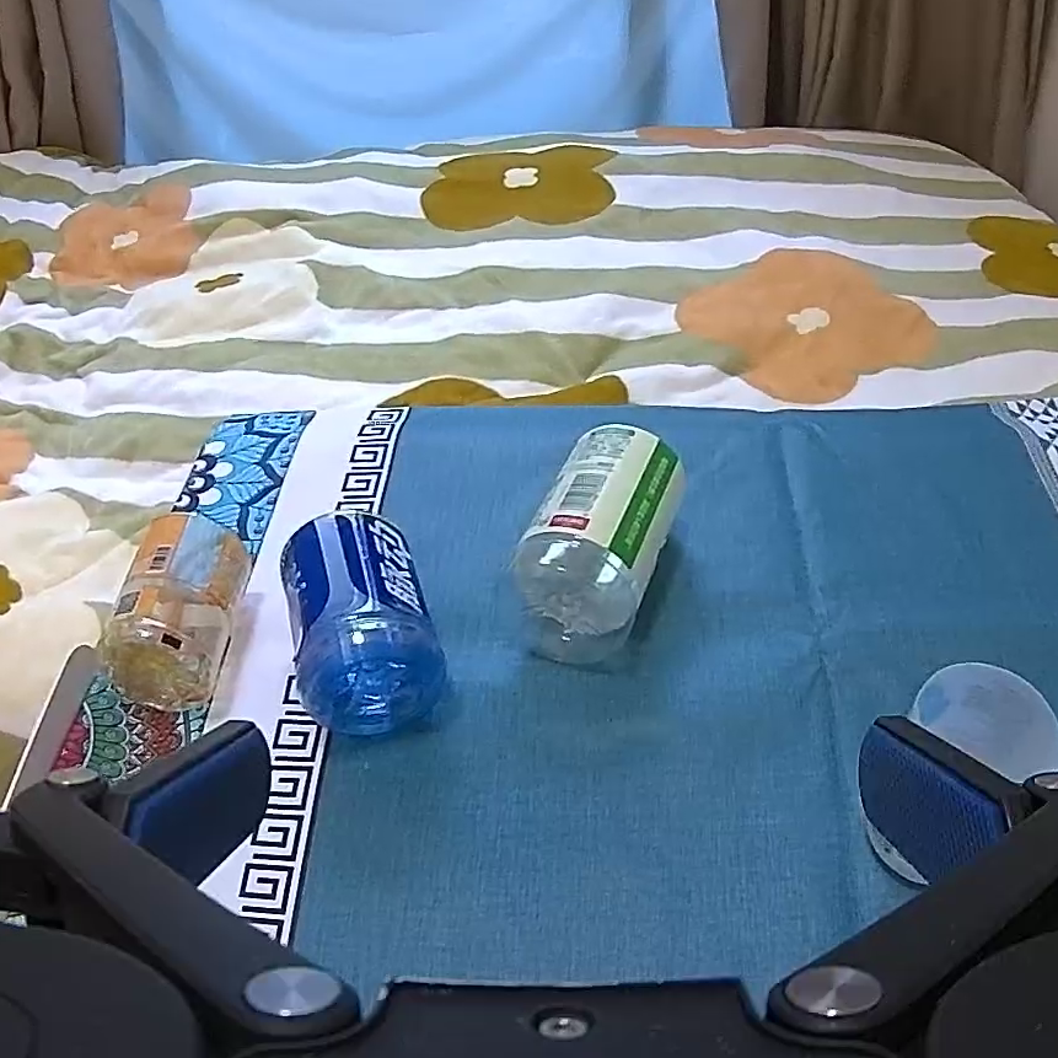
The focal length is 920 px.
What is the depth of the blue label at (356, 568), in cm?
43.6
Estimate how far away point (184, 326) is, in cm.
104.9
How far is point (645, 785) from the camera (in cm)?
38.6
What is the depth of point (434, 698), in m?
0.406
